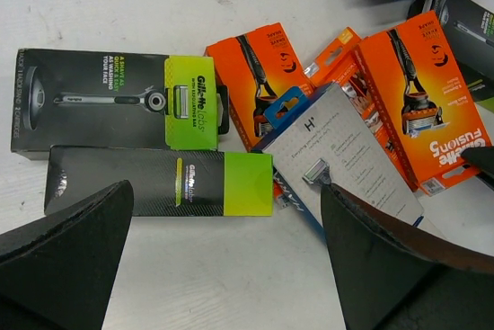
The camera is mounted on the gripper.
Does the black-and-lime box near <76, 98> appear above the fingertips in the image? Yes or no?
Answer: yes
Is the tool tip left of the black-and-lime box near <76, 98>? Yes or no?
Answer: no
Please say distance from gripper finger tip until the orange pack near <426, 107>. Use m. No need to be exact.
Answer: 0.34 m
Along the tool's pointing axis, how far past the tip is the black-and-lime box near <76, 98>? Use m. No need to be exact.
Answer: 0.16 m
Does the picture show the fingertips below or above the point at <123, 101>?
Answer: below
